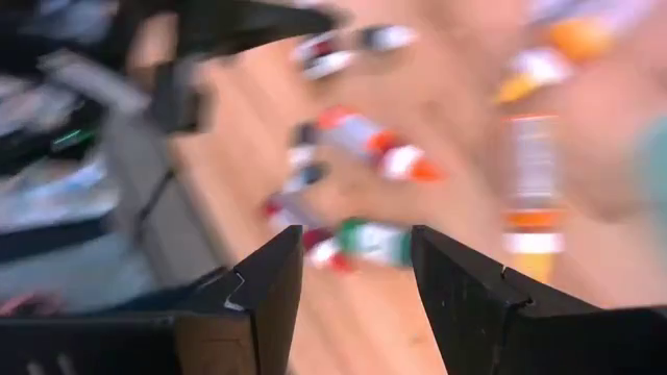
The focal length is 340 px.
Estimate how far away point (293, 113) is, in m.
0.373
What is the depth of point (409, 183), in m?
0.307
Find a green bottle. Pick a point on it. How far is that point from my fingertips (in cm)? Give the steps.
Where the fingertips would meet: at (364, 244), depth ≈ 10.9 cm
Green bottle: at (373, 241), depth ≈ 29.9 cm
Forward = object depth - fingertip depth = 29.9 - 10.9 = 19.0 cm
Right of the fingertips ≈ 2.7 cm
Down from the fingertips ≈ 3.0 cm
Distance = √(forward² + right² + down²) = √(19.0² + 2.7² + 3.0²) = 19.4 cm
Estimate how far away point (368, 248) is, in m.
0.301
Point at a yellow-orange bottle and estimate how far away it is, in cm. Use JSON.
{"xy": [534, 239], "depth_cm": 25.6}
